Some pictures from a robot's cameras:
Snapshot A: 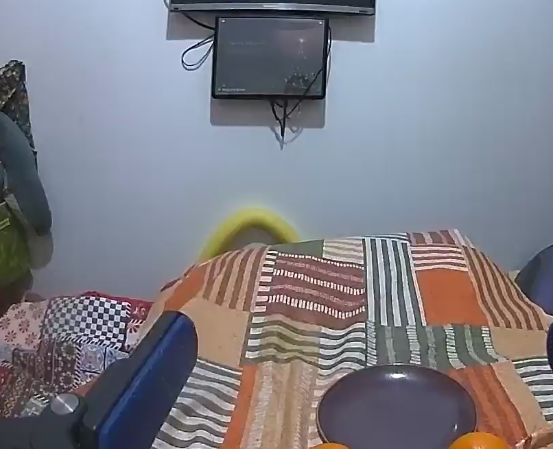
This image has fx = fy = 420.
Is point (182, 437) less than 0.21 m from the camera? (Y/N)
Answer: N
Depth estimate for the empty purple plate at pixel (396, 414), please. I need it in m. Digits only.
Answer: 0.48
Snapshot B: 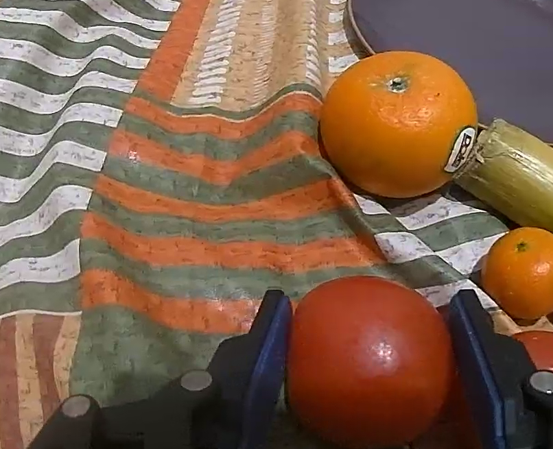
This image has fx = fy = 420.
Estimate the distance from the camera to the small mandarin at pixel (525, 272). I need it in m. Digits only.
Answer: 0.12
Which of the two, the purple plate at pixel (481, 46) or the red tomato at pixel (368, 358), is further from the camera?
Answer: purple plate
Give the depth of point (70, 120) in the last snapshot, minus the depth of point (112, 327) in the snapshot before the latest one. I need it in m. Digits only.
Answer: -0.77
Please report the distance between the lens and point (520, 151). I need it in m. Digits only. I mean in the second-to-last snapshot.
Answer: 1.54
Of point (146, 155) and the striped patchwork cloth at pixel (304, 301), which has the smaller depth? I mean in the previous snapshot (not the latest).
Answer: striped patchwork cloth at pixel (304, 301)
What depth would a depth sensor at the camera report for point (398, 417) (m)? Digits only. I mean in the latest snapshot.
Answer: 0.09
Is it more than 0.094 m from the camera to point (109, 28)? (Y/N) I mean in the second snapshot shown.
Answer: Y
